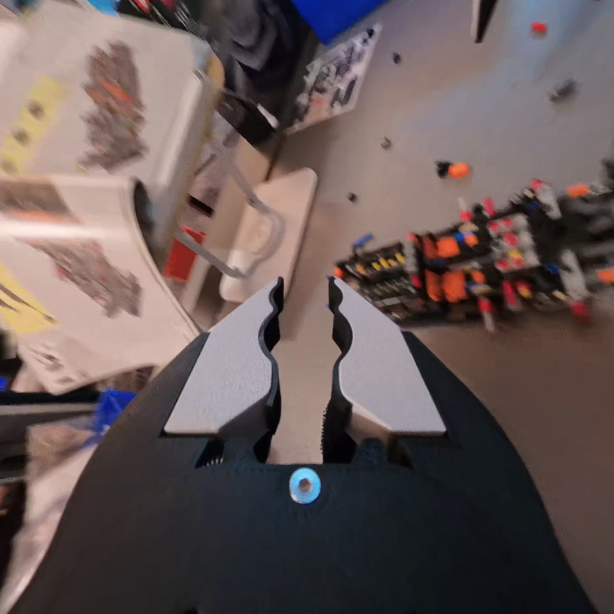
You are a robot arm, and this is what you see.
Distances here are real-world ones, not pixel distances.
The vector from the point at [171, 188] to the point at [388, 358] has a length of 28.0 centimetres.
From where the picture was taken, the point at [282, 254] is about 39.2 centimetres away.
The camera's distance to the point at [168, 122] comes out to 28.2 centimetres.
